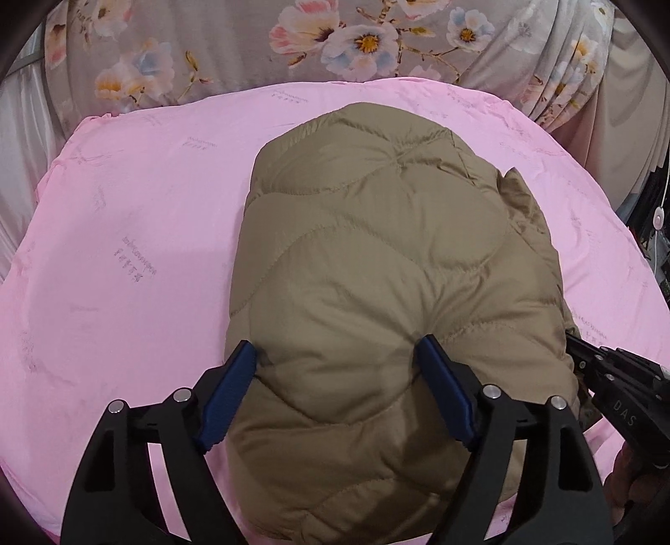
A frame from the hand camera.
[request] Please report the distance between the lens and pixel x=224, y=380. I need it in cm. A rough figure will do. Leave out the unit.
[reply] 8
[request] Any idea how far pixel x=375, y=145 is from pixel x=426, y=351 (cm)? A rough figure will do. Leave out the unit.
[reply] 15
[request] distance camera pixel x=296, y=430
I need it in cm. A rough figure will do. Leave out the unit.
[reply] 10
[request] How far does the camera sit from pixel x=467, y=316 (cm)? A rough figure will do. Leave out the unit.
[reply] 12
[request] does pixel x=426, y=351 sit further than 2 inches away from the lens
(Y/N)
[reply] Y.
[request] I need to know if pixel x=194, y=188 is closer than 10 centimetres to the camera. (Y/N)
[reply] N.
